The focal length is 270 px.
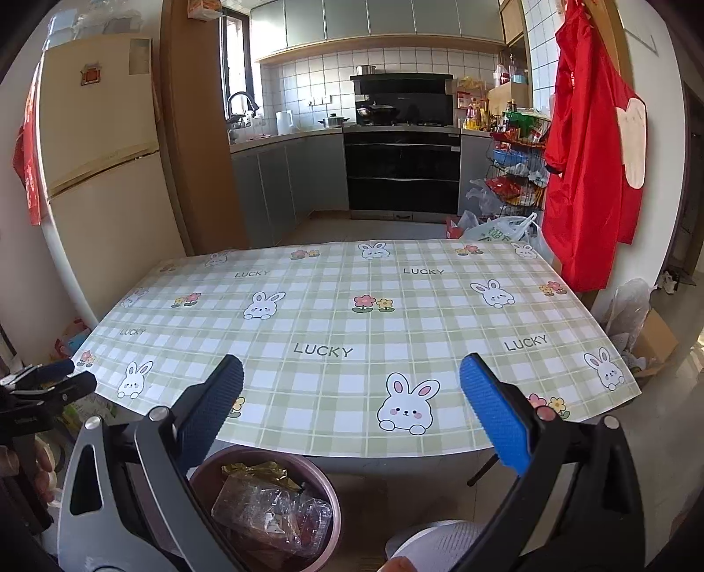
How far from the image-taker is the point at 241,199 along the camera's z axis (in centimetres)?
132.1

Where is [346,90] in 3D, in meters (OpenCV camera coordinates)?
(-0.060, -1.856, 2.157)

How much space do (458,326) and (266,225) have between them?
144.3 cm

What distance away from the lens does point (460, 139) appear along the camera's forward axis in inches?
66.98

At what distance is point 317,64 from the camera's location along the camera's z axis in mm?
2040

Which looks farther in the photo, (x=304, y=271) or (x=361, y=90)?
(x=361, y=90)

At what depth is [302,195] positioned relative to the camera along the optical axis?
2.077 meters

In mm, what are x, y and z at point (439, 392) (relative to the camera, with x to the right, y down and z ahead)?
(120, 152, 337)

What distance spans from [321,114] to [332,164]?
2.545 feet

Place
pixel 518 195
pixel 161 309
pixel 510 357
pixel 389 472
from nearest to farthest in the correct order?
pixel 510 357 < pixel 161 309 < pixel 389 472 < pixel 518 195

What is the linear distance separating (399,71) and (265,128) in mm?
1440

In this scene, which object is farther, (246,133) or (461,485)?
(246,133)

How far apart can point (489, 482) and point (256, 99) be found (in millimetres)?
3205

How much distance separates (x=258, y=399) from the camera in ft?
1.125

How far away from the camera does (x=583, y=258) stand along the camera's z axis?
57.0 centimetres

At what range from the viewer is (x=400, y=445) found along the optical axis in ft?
0.910

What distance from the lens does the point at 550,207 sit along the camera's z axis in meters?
0.814

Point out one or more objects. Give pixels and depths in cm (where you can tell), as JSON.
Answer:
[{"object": "box", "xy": [651, 339]}, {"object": "table", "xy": [335, 326], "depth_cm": 47.0}, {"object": "oven", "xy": [401, 172], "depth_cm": 199.7}, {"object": "fridge", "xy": [101, 176]}, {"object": "bin", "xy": [324, 482], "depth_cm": 33.0}, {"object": "red apron", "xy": [590, 167]}]
